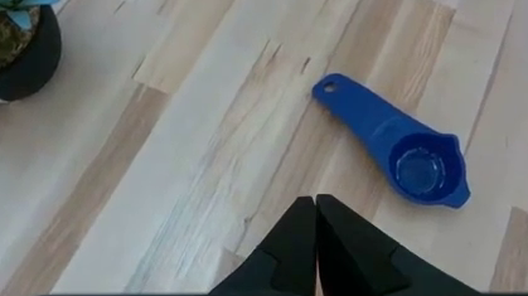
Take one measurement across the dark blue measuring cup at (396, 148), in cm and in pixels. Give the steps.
Actual size ~ 10.5 cm
Opposite edges: (333, 114), (468, 187)
Size in the image = sqrt((468 - 333)**2 + (187 - 114)**2) = 153 px
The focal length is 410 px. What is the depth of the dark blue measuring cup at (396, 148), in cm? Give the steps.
Depth = focal length * actual size / size in the image = 410 * 10.5 / 153 = 28.1 cm
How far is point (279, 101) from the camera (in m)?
0.321
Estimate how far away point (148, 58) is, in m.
0.335
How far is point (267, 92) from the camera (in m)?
0.324
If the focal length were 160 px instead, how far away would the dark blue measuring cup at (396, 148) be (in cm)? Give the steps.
Depth = focal length * actual size / size in the image = 160 * 10.5 / 153 = 11.0 cm
